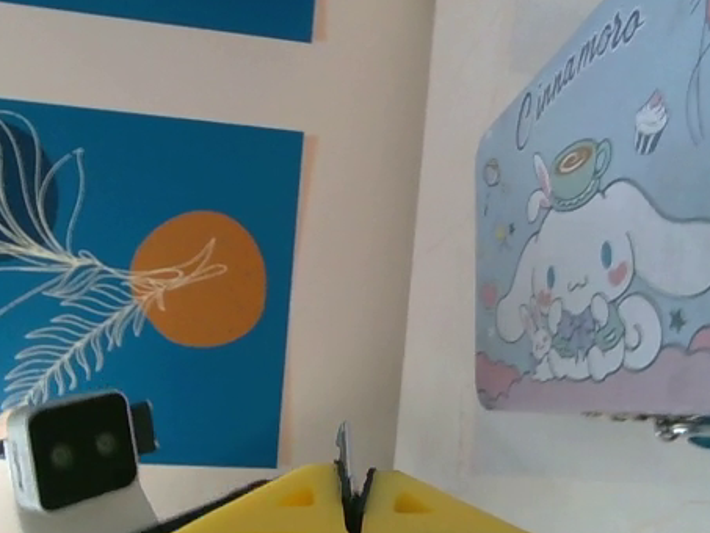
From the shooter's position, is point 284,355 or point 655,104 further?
point 284,355

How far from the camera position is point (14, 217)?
2.289 ft

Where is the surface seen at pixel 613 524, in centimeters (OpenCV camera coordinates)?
(12.2, 12.2, 28.7)

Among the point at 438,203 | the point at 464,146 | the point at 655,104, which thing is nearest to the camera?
the point at 655,104

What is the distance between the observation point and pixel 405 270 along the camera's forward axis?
76.5cm

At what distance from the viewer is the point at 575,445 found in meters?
0.325

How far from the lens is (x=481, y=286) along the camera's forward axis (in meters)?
0.282

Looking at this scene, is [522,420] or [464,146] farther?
[464,146]

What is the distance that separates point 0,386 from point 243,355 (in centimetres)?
27.8

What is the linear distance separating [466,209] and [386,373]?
0.990 feet

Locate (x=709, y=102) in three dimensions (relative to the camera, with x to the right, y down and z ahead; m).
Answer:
(0.084, -0.039, 0.146)

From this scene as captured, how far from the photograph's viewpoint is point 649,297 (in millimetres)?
162

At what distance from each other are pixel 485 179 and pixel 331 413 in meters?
0.524

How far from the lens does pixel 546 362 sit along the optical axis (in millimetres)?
215

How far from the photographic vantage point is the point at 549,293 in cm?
21.7

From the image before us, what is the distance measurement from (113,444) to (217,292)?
487mm

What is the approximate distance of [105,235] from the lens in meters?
0.714

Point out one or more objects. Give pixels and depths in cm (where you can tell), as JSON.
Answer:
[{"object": "pale blue cartoon-printed rectangular tin", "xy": [637, 218], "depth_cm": 17.1}, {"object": "thin dark grey metal key", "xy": [342, 453]}]
